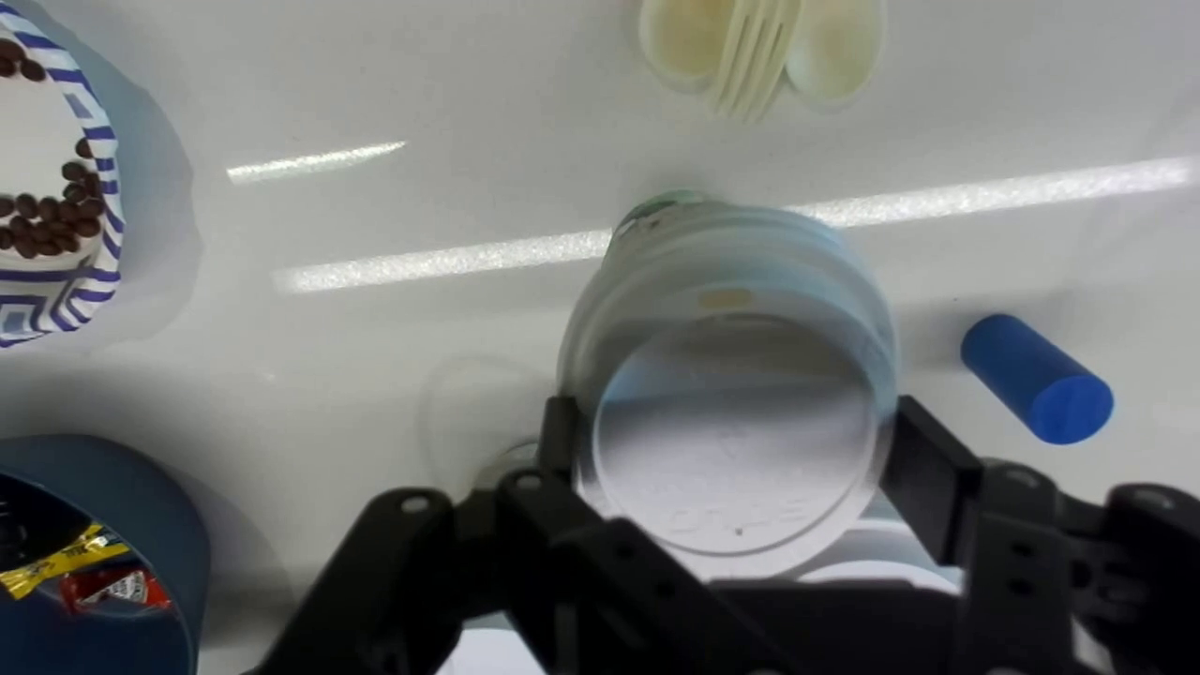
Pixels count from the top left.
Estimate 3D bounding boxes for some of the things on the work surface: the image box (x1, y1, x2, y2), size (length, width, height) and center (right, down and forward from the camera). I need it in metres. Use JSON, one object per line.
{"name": "blue cylinder", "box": [961, 314, 1114, 444], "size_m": [0.028, 0.028, 0.063], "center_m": [0.170, 0.013, 0.276]}

